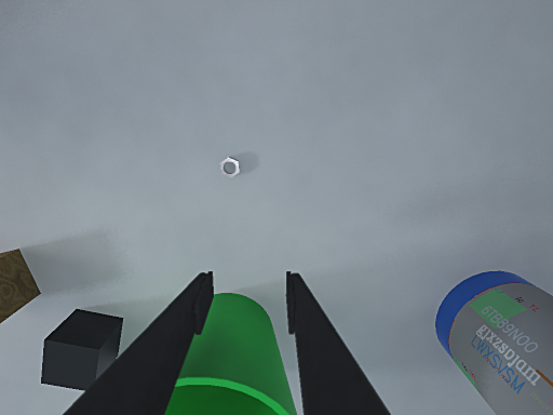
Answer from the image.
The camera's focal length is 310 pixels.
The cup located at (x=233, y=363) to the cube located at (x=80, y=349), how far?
9.8 cm
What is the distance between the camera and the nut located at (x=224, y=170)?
16.6 cm
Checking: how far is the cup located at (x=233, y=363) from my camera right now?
12.1 cm
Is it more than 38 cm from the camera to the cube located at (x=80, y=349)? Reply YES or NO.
NO
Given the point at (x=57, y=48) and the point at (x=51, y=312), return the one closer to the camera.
the point at (x=57, y=48)
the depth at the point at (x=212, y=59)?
15.6 cm
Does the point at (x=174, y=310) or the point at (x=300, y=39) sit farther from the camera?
the point at (x=300, y=39)
